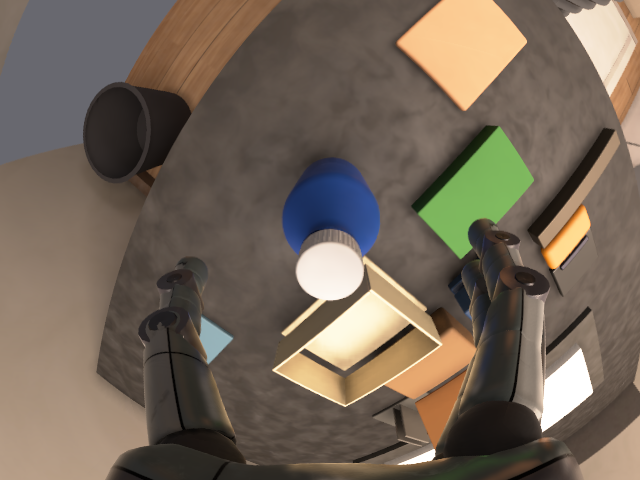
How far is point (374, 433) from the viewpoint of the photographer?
0.483 m

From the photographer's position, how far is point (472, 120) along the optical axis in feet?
0.783

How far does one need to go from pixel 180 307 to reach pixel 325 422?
0.518m

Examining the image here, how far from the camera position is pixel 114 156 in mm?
936

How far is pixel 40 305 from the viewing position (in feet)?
1.507

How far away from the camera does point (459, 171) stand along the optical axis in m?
0.236

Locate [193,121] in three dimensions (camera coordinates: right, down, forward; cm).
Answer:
(-13.8, -13.0, 25.4)

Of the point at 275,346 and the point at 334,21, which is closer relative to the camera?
the point at 334,21

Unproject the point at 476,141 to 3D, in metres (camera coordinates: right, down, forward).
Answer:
(0.164, -0.103, 0.237)

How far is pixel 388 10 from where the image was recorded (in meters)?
0.198

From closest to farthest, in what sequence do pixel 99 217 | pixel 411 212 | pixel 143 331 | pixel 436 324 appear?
pixel 143 331, pixel 411 212, pixel 436 324, pixel 99 217

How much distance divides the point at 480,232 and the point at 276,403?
1.586ft

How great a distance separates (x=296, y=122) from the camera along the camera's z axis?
0.830ft

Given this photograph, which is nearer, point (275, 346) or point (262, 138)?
point (262, 138)

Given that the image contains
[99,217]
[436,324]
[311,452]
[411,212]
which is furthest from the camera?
[99,217]

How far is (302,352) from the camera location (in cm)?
37.7

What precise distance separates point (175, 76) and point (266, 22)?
116.3cm

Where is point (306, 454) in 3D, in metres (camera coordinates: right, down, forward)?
(-0.035, 0.558, 0.547)

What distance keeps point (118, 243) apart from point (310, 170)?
1012 millimetres

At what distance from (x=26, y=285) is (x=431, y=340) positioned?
1.010 metres

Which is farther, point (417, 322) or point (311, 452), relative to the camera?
point (311, 452)

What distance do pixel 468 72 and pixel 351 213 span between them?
212mm

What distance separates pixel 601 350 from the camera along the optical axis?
394 mm
